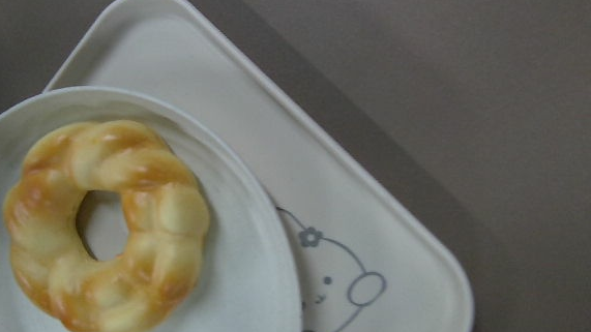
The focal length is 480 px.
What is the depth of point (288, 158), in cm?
20.6
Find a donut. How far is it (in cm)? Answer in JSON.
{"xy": [116, 298], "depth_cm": 20.5}
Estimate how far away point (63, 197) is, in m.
0.220
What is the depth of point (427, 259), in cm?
19.1
